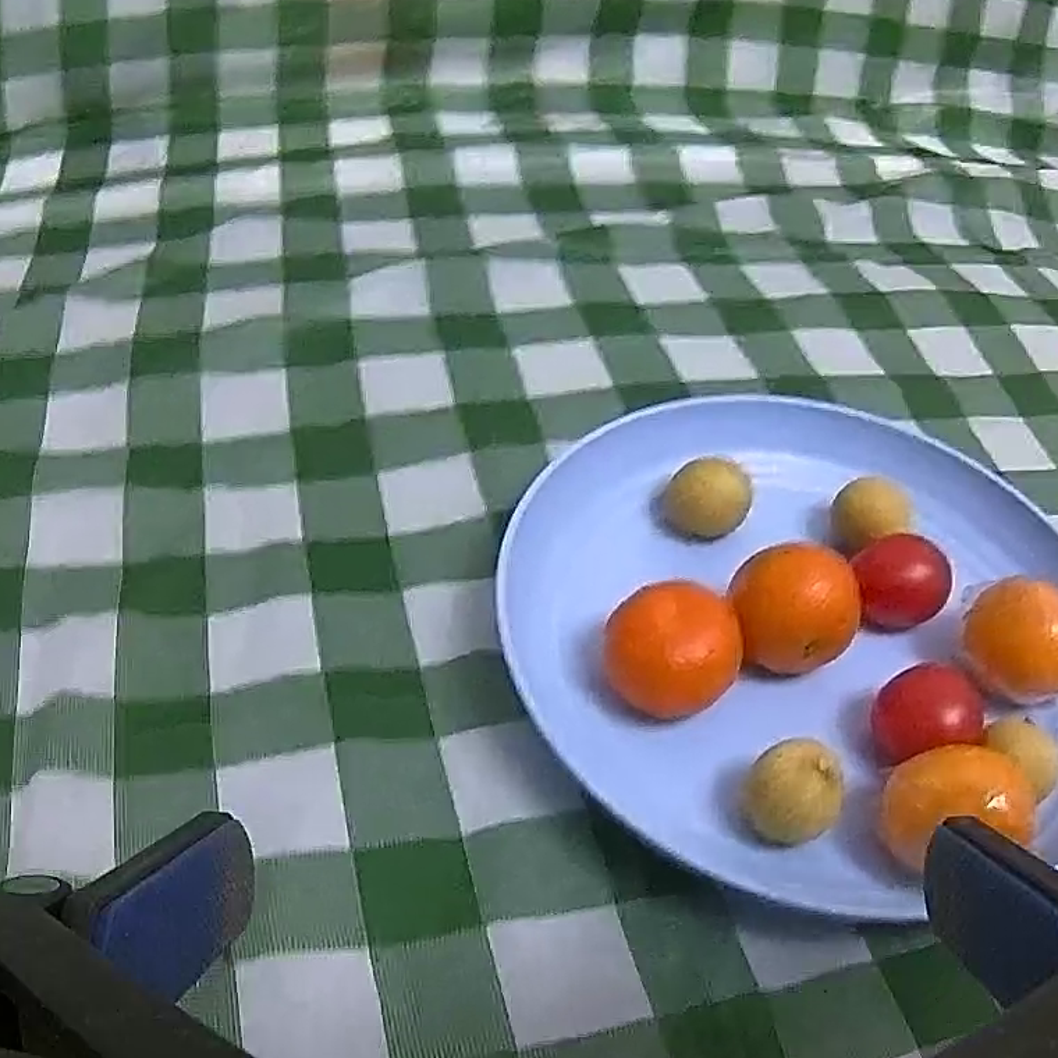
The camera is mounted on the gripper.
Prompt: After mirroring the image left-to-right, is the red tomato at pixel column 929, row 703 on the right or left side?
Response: Left.

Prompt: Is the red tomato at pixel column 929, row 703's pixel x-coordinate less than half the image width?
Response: No.

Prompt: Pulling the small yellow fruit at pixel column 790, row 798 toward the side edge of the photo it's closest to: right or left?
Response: Right.

